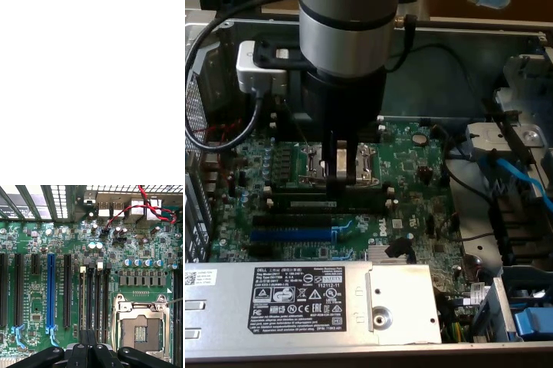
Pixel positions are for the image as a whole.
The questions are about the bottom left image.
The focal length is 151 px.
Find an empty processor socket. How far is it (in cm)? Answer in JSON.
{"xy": [141, 328], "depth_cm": 19.4}
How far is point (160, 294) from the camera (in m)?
0.197
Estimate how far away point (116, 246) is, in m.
0.197
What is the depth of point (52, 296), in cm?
18.3
